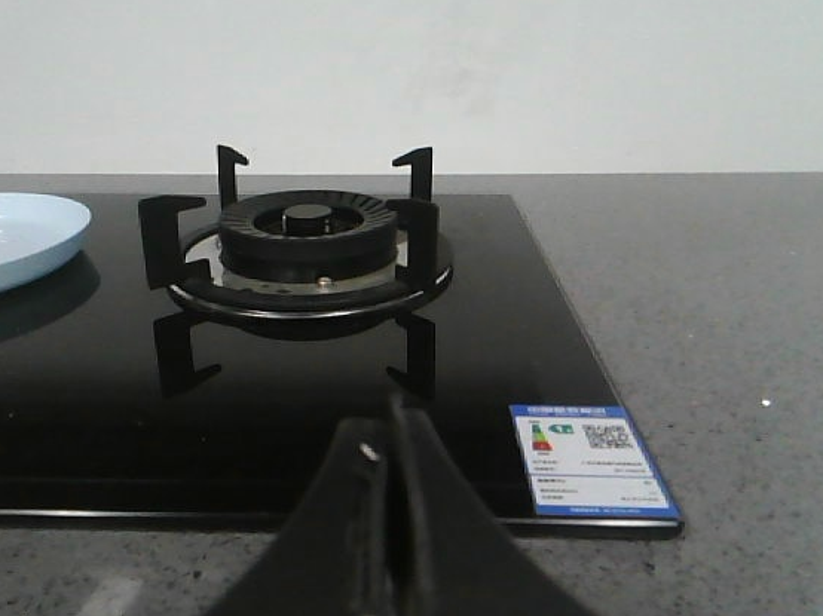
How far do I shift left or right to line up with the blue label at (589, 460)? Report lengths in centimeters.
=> 7.4 centimeters to the right
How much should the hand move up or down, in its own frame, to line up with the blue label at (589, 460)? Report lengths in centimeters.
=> 8.5 centimeters down
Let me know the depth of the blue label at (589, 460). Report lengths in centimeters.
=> 26.3 centimeters
